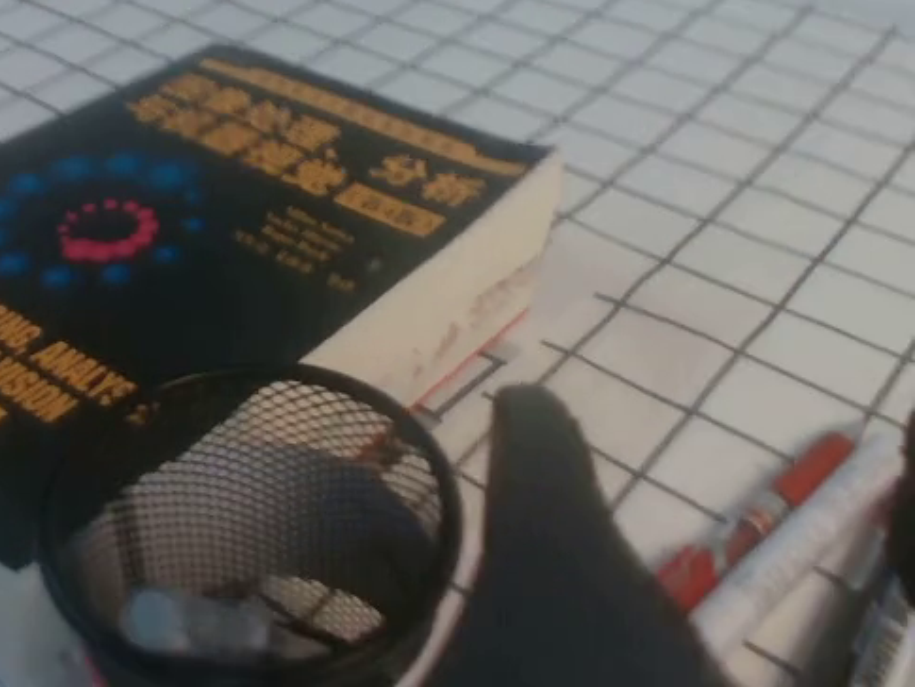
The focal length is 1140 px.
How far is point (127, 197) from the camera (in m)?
0.428
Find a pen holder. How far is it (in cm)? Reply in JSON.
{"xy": [259, 535], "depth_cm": 30.3}
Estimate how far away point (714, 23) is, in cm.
68.3
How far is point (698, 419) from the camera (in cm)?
40.8
